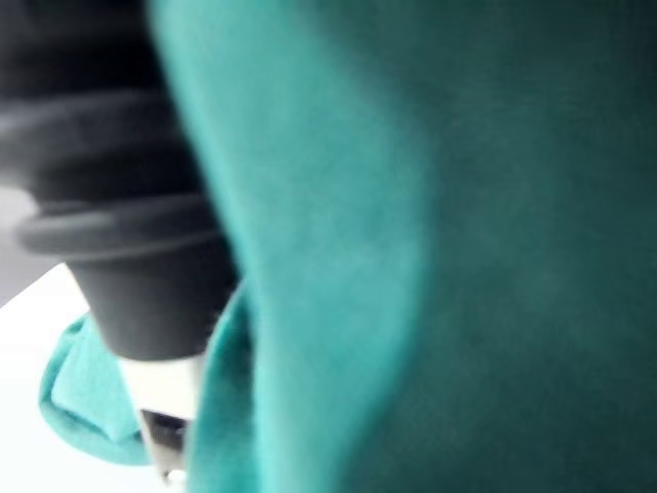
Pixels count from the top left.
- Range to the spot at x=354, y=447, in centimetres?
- Around 3.9 cm
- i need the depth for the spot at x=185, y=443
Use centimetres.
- Around 7.5 cm
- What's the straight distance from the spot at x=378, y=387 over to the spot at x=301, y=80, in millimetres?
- Around 44 mm
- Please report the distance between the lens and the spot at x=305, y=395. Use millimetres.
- Around 44 mm
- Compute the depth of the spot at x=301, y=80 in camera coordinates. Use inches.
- Around 1.8 in
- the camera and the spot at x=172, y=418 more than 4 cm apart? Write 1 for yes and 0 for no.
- 1
